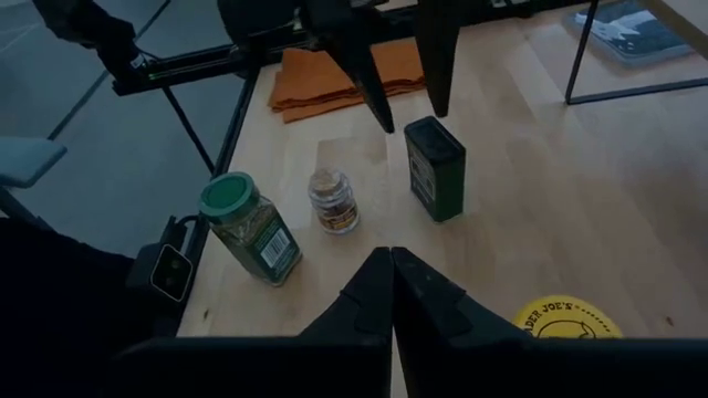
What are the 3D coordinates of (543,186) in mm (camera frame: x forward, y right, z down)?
(349, 182, -15)

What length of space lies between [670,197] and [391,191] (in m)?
0.25

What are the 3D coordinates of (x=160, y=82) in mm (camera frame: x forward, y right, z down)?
(664, -366, -222)

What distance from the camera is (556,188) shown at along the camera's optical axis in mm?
344

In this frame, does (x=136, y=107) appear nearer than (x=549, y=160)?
No

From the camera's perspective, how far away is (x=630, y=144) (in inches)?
14.21

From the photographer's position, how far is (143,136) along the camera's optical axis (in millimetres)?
2082

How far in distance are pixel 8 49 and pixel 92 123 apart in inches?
87.84

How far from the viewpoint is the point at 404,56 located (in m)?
0.54

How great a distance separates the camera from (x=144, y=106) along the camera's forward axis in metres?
2.32

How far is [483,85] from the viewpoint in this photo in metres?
0.47

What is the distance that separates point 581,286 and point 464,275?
89mm

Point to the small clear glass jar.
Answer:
(333, 200)

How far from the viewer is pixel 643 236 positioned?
0.30 m

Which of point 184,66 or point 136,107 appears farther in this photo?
point 136,107

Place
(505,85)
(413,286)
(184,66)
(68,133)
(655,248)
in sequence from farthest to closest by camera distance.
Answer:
(68,133), (184,66), (505,85), (655,248), (413,286)

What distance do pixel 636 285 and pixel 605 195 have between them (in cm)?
9.1

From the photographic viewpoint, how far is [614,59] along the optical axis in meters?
0.45
